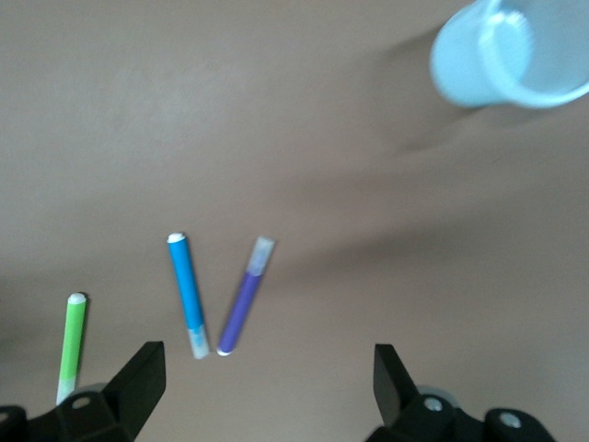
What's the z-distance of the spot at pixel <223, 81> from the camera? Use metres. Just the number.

0.310

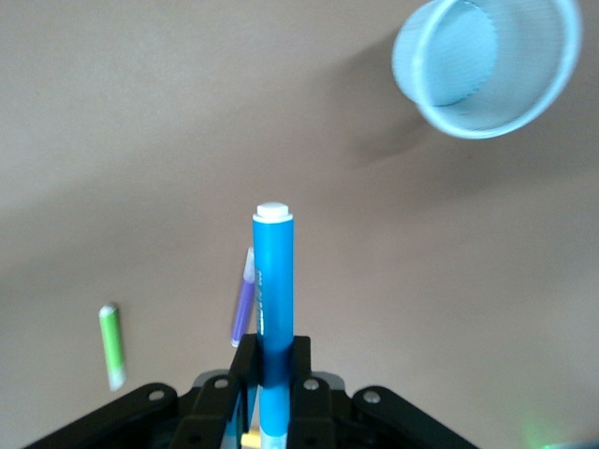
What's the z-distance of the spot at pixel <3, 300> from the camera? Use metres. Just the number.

0.440

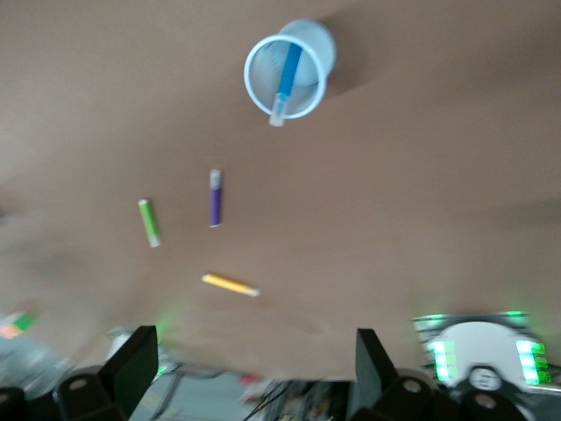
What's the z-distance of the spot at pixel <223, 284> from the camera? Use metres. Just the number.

0.799

